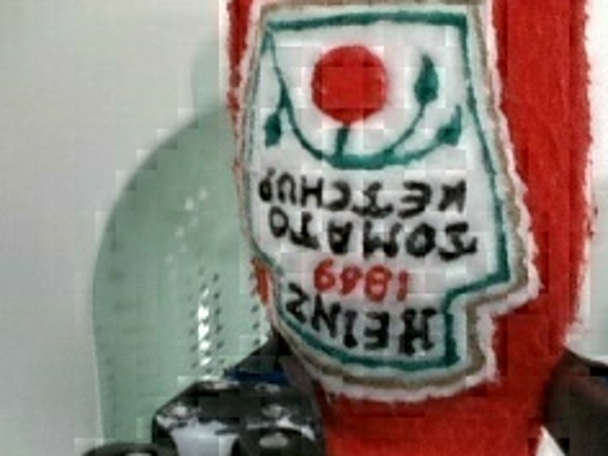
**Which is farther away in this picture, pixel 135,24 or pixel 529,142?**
Pixel 135,24.

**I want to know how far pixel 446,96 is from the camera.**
5.0 inches.

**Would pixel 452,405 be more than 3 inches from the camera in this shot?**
Yes.

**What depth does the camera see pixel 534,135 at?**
5.1 inches.

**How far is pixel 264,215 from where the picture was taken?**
5.4 inches.

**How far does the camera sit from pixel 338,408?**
5.7 inches.

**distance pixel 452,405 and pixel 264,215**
1.9 inches.

